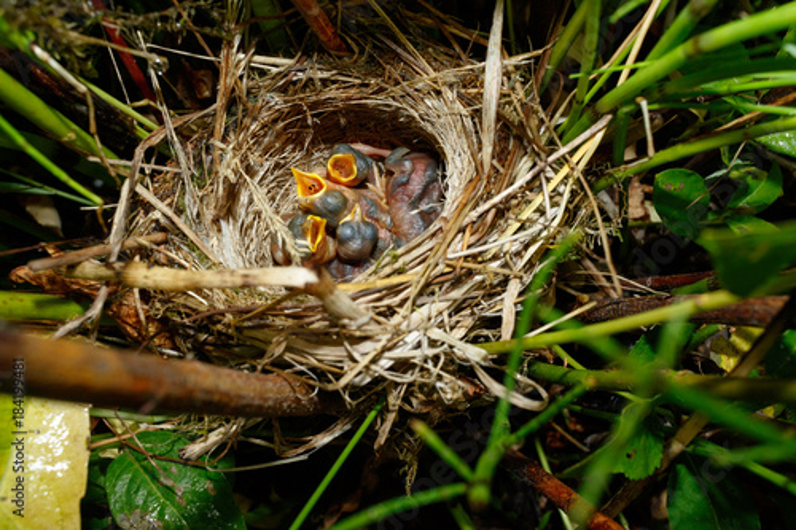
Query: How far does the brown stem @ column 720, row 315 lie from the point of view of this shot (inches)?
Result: 5.5
